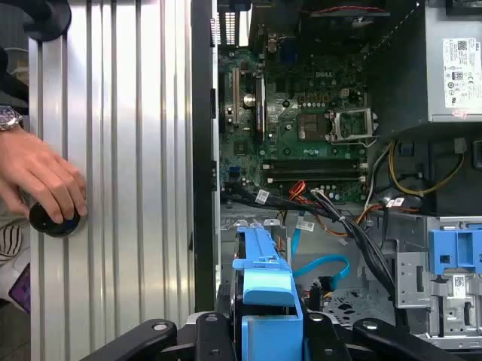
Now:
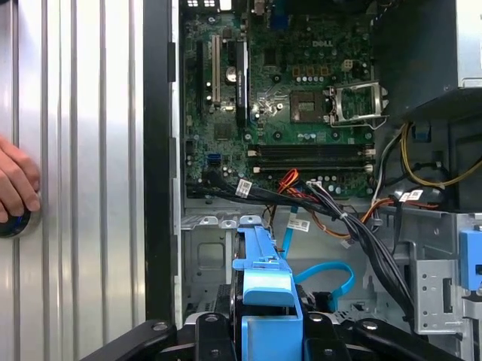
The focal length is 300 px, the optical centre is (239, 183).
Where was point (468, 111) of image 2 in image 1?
[441, 134]
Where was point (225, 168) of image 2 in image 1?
[244, 179]
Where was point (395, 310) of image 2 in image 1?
[384, 295]
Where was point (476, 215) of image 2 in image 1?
[440, 218]
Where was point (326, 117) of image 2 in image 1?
[327, 136]
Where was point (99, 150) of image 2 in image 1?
[136, 162]
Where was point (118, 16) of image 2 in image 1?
[151, 50]
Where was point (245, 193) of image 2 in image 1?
[263, 200]
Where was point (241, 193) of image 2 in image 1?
[260, 200]
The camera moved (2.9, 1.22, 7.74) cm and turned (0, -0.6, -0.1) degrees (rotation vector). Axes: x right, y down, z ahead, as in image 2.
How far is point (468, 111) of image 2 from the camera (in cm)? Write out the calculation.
In image 1: (441, 134)
Lens distortion: small
With the camera's turn undone = (441, 134) rotated by (0, 0.6, 0.1) degrees = (446, 134)
Disparity in y = 134 − 111 = 23 px
Pixels from centre = 134 − 183 = -49 px
Depth = (focal length × move down − pixels from centre × move ahead) / disparity = (300 × 1.22 − (-49) × 7.74) / 23 = (366 − (-379.26)) / 23 = 745.26 / 23 = 32.4 cm
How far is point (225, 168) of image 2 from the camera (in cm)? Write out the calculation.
In image 1: (244, 179)
Lens distortion: small
With the camera's turn undone = (244, 179) rotated by (0, 0.6, 0.1) degrees = (247, 179)
Disparity in x = 247 − 225 = 22 px
Pixels from centre = 247 − 239 = 8 px
Depth = (focal length × move right − pixels from centre × move ahead) / disparity = (300 × 2.9 − 8 × 7.74) / 22 = (870 − 61.92) / 22 = 808.08 / 22 = 36.7 cm
